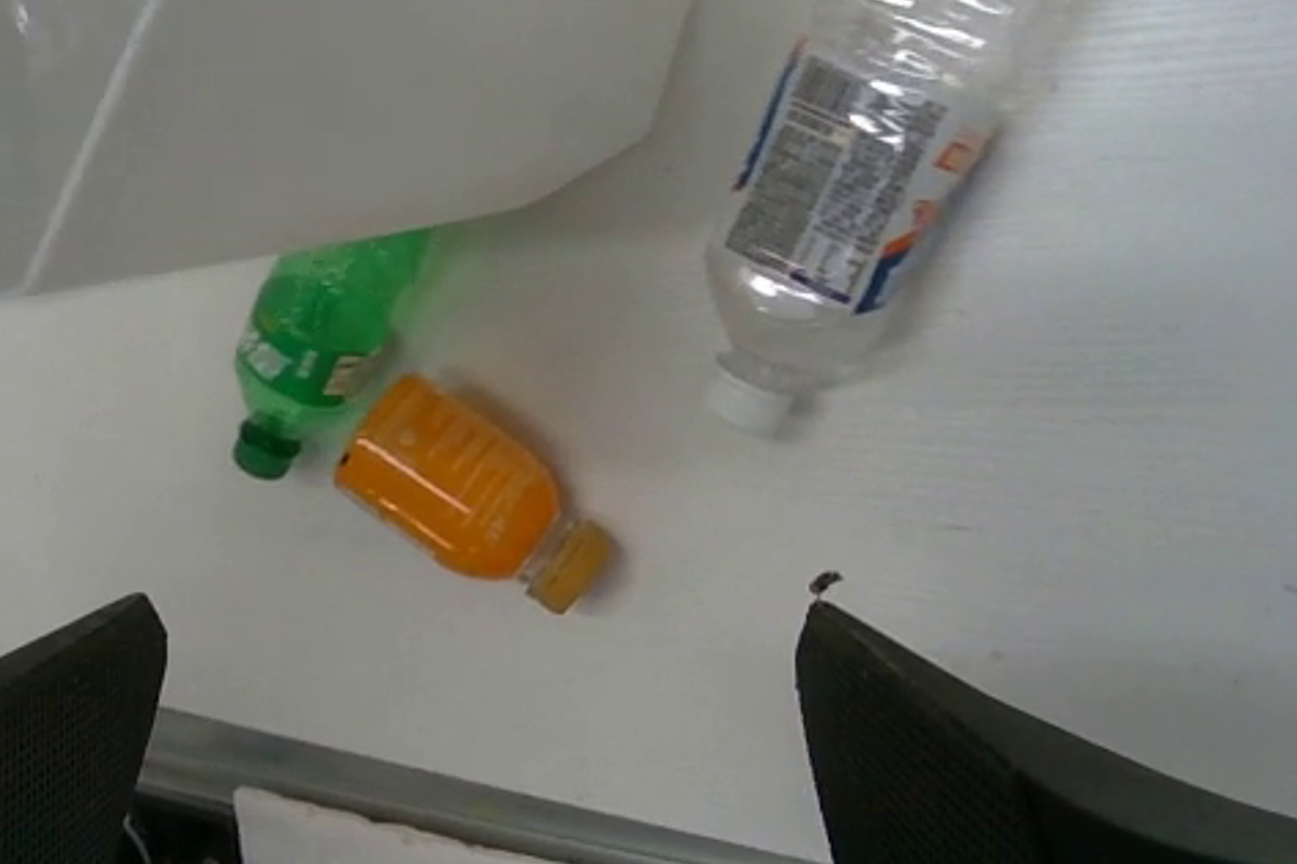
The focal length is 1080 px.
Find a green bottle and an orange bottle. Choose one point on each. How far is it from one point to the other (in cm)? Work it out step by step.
Green bottle: pixel (311, 333), depth ≈ 47.5 cm
Orange bottle: pixel (453, 484), depth ≈ 44.7 cm
Gap in the image plane ≈ 9.3 cm
Depth gap = 47.5 - 44.7 = 2.8 cm
Straight-line distance = √(gap in the image plane² + depth gap²) = √(9.3² + 2.8²) = 9.7 cm
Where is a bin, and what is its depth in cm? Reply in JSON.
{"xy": [327, 20], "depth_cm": 21.8}
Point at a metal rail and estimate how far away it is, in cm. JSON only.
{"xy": [549, 824], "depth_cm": 54.0}
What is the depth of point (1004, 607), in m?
0.41
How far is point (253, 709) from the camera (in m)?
0.63
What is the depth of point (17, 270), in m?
0.21
